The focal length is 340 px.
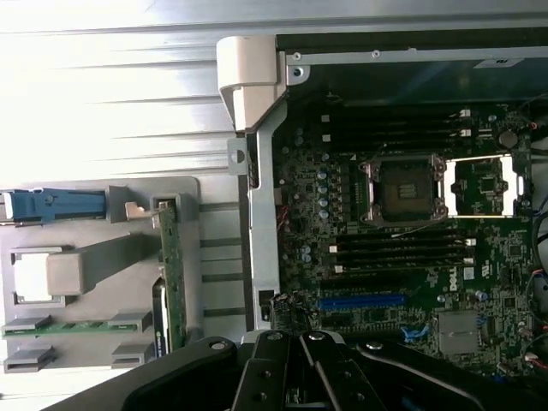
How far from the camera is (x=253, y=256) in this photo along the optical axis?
211 mm

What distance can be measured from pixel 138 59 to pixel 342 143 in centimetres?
24.2

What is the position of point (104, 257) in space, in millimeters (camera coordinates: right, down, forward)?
(-138, 39, 275)

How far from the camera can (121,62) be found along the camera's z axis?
0.37m

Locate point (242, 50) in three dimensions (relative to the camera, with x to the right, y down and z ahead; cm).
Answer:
(-1.9, -9.8, 20.5)

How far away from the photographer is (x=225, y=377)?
0.10m

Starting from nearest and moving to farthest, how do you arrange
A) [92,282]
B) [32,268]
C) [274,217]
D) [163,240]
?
[274,217] < [92,282] < [163,240] < [32,268]

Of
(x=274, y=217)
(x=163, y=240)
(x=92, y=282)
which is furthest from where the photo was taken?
(x=163, y=240)

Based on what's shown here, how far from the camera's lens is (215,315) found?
382mm

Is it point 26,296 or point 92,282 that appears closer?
point 92,282

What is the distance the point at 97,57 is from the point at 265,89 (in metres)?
0.26

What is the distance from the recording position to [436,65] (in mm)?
233

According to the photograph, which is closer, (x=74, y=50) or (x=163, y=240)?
(x=163, y=240)

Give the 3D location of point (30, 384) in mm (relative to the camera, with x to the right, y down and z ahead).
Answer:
(-277, 200, 381)

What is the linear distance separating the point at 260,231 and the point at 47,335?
11.38 inches

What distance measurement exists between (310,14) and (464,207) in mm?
271

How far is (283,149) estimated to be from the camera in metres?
0.36

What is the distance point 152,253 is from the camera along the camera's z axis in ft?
1.23

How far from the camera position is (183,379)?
8.7 centimetres

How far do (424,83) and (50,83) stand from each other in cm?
38.7

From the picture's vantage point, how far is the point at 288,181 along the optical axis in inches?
14.13

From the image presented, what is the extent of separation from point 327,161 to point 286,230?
3.38 inches

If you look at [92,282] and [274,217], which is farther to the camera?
[92,282]
